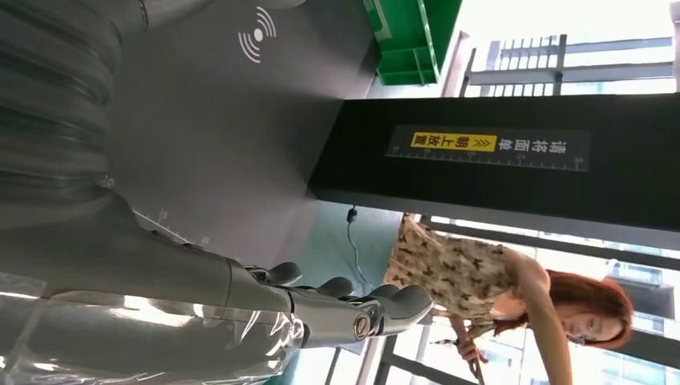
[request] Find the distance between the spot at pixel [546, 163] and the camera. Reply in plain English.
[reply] In camera coordinates, the spot at pixel [546, 163] has a depth of 0.290 m.
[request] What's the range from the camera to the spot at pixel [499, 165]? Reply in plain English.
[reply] The camera is separated from the spot at pixel [499, 165] by 0.305 m.
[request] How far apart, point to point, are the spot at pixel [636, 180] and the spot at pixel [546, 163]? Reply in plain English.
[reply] The spot at pixel [546, 163] lies at a distance from the spot at pixel [636, 180] of about 0.061 m.
